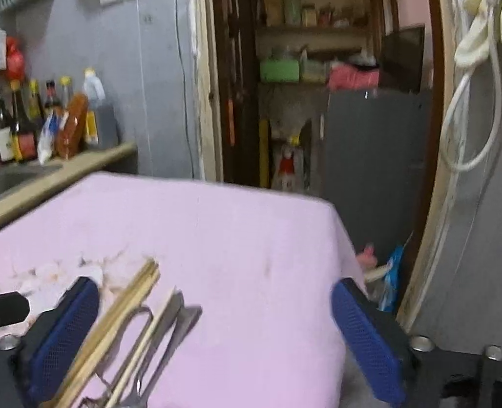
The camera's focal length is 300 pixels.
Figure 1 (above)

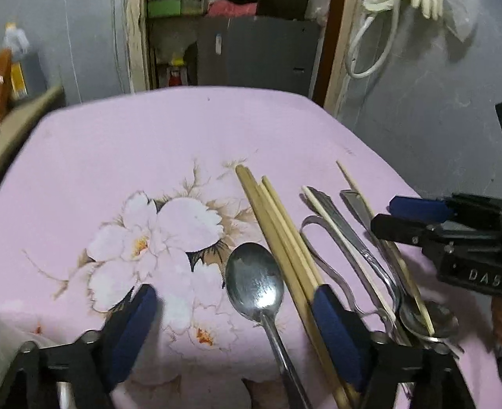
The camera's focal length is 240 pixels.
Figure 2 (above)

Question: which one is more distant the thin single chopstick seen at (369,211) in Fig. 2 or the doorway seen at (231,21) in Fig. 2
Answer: My answer is the doorway.

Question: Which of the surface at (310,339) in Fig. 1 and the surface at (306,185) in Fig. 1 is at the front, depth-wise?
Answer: It's the surface at (310,339) in Fig. 1.

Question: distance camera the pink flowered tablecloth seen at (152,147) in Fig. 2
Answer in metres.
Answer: Roughly 0.224 m from the viewpoint.

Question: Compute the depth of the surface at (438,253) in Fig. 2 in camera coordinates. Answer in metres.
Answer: 0.111 m, roughly.

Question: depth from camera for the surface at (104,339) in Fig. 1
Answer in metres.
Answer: Maybe 0.207 m.

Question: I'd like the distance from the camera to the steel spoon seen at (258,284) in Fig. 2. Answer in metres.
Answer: Close to 0.129 m.

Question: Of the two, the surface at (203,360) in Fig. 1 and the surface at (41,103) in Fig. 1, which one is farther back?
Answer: That would be the surface at (41,103) in Fig. 1.

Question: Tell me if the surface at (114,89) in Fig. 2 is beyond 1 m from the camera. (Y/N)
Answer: N

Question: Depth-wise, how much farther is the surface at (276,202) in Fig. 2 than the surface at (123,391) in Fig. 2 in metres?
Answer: It's 0.107 m deeper.

